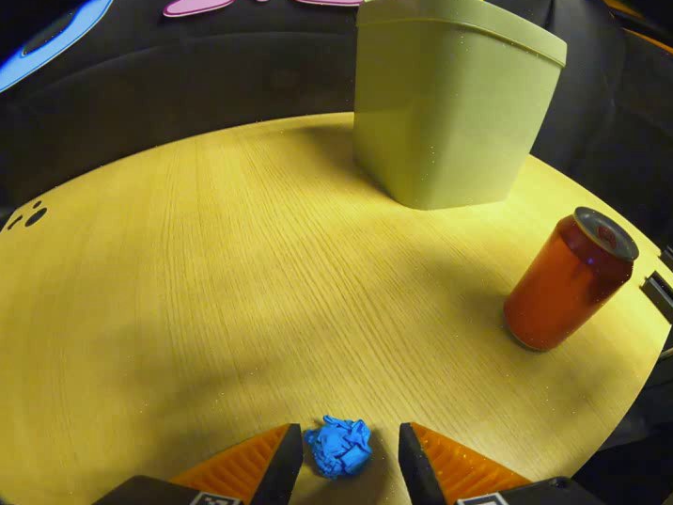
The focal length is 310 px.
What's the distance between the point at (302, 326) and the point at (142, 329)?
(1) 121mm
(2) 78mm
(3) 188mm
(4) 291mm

1

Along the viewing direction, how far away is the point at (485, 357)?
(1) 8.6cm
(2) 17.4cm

2

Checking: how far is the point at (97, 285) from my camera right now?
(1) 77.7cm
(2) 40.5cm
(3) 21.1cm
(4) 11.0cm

3

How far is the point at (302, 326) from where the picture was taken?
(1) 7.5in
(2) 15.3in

1

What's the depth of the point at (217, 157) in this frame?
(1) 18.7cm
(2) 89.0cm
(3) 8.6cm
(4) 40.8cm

4

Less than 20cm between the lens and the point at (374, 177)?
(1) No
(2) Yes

1

